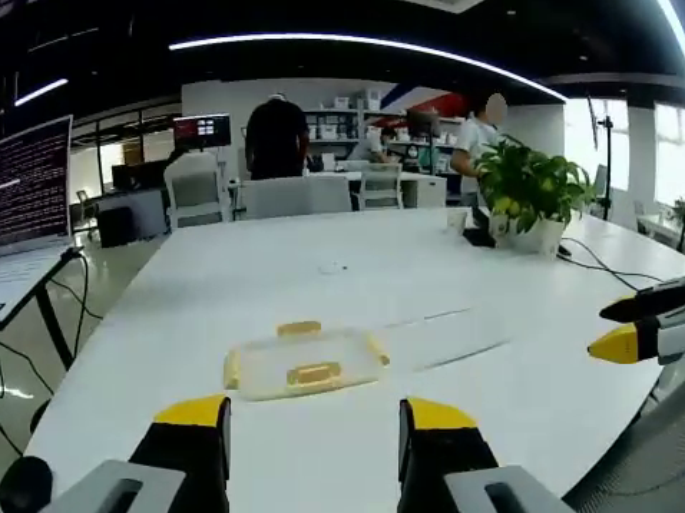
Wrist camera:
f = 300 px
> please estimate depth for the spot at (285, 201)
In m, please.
1.25 m
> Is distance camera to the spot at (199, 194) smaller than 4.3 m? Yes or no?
yes
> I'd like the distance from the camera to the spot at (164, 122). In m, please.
4.75 m
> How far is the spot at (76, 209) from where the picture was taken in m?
3.74 m
